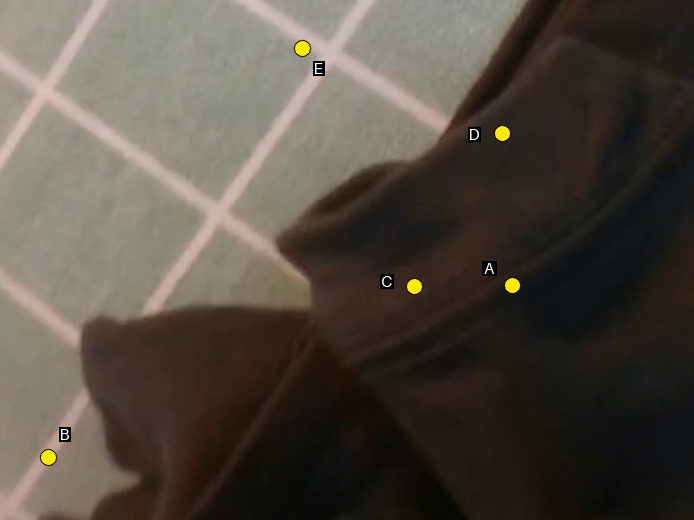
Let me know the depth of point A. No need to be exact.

21 cm

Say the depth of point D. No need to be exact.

21 cm

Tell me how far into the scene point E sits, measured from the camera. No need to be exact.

23 cm

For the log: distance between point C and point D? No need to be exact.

3 cm

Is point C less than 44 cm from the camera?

yes

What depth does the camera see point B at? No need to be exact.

24 cm

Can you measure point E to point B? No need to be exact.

10 cm

